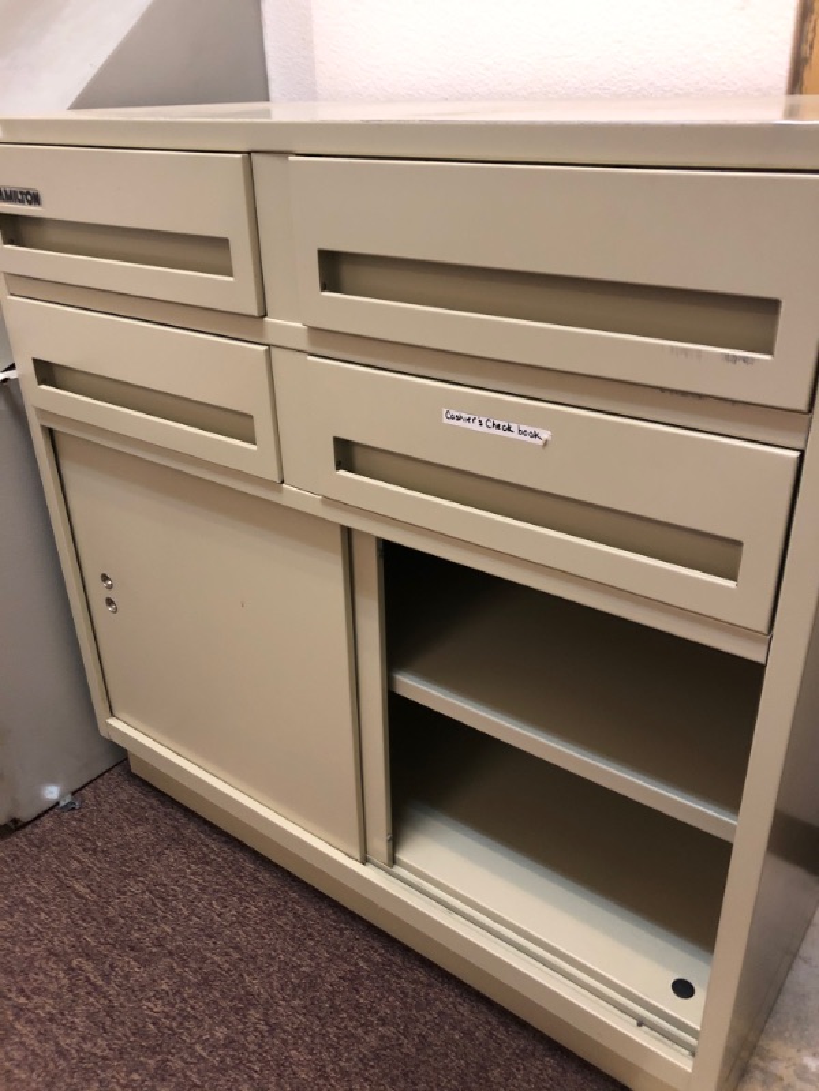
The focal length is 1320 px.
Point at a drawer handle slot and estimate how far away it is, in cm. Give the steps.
Position in the image: (556, 299)
Edge pixels: (322, 270), (773, 327)
Apparent size = √((773 - 322)² + (327 - 270)²) = 455 px
True size ≈ 39.0 cm
Depth = focal length · true size / apparent size = 1320 · 39.0 / 455 = 113.1 cm
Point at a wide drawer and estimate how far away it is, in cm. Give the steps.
Position in the image: (548, 483)
Edge pixels: (281, 409), (781, 548)
Apparent size = √((781 - 281)² + (548 - 409)²) = 519 px
True size ≈ 47.0 cm
Depth = focal length · true size / apparent size = 1320 · 47.0 / 519 = 119.5 cm
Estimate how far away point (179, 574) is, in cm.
166.8
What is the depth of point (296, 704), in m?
1.596
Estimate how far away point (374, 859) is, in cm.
163.3
